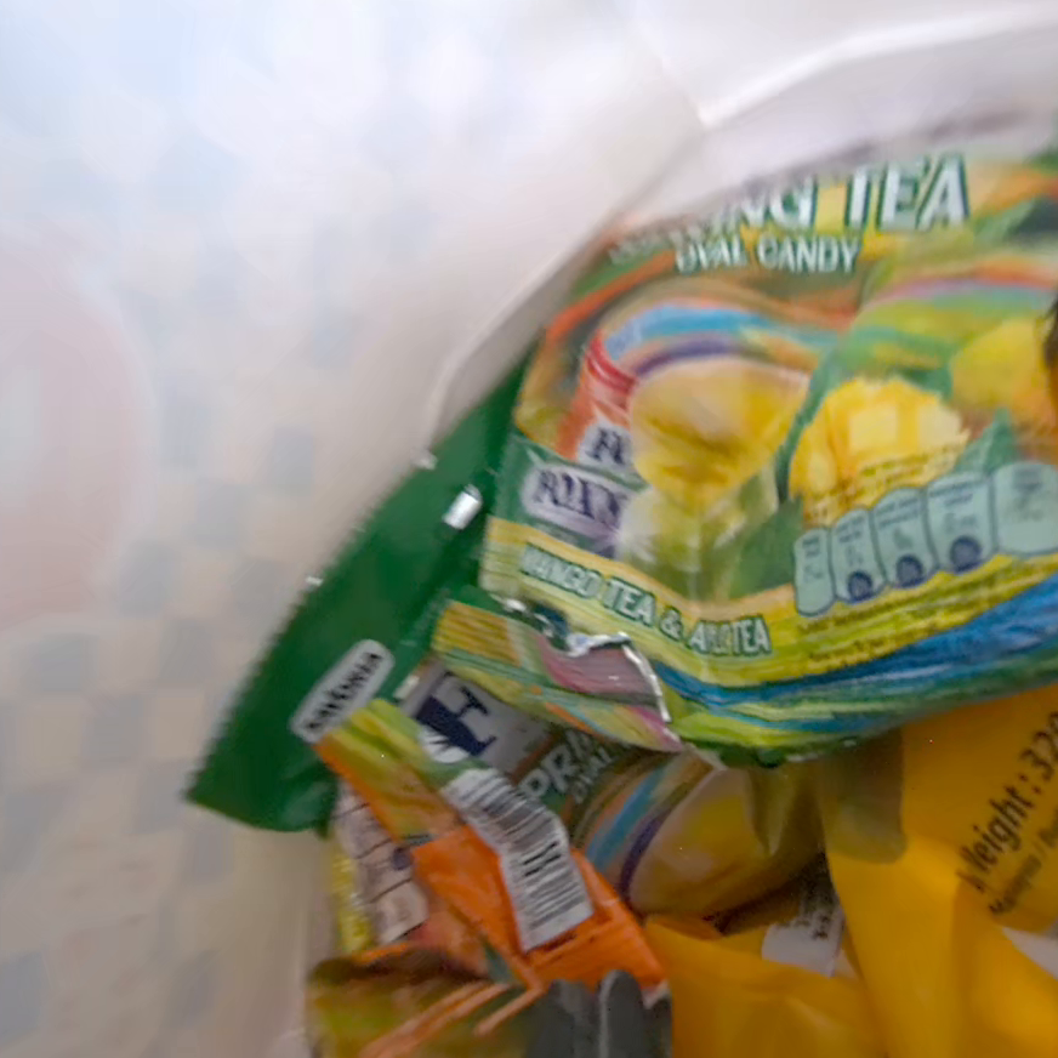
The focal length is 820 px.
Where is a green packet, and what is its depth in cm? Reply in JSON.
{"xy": [789, 502], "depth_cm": 12.8}
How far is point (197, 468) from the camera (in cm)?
13.5
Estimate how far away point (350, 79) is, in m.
0.119
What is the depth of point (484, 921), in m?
0.148
